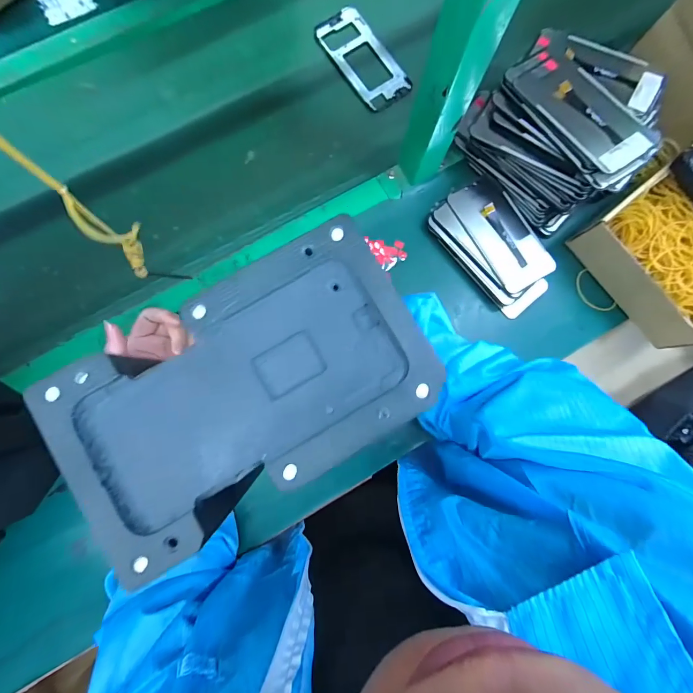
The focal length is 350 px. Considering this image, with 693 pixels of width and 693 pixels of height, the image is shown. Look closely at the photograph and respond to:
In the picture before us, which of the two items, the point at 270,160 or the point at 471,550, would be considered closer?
the point at 471,550

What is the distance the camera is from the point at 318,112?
525 mm

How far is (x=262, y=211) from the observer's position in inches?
19.52

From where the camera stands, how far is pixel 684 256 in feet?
1.37

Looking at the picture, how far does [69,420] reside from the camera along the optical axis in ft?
0.57

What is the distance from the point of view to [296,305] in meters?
0.19

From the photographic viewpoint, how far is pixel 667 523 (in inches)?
7.71

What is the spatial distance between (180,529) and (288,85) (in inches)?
23.63

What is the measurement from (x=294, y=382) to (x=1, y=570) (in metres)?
0.55

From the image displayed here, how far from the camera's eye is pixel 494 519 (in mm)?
268

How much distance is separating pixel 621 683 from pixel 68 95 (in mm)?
801

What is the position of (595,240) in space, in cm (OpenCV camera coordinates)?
(32.0, -13.7, 45.5)

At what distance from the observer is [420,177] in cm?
47.1

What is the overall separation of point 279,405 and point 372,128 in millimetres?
489

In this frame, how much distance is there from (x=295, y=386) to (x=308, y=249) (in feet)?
0.24

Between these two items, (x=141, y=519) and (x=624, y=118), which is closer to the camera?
(x=141, y=519)

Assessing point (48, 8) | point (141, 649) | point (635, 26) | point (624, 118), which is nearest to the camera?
point (141, 649)

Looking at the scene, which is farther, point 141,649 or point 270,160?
point 270,160

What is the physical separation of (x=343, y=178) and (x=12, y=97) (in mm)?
480

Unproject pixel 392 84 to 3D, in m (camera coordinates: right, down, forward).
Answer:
(0.067, -0.386, 0.520)

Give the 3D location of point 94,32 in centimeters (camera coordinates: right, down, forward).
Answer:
(-36.1, -44.9, 50.6)

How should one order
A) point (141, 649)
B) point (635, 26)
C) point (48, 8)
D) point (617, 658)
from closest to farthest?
point (617, 658) → point (141, 649) → point (48, 8) → point (635, 26)

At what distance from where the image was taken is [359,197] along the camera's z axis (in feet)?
1.62
